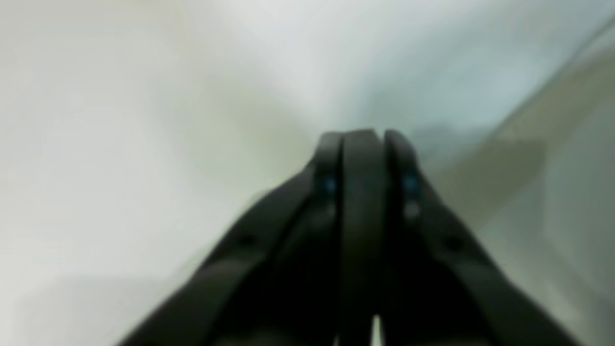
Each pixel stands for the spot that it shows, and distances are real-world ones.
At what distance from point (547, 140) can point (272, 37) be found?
11.1cm

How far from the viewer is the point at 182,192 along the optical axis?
0.18 metres

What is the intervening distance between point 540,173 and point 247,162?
0.11m

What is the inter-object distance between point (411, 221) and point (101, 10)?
0.441 ft

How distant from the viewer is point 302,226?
0.306ft

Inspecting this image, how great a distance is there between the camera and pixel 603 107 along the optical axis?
0.19 metres

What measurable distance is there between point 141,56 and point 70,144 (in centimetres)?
3.7

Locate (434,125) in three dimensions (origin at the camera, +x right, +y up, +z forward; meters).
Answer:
(0.048, 0.017, 0.187)

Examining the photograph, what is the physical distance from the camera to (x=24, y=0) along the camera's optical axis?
0.18m

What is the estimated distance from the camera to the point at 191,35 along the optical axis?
17.8cm

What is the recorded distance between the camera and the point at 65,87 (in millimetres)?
177

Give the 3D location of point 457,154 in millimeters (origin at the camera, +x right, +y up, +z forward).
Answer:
(57, 7, 189)

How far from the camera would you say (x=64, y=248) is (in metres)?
0.18

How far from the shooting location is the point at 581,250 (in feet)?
0.64

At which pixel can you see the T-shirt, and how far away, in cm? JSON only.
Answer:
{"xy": [339, 2], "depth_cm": 18.1}
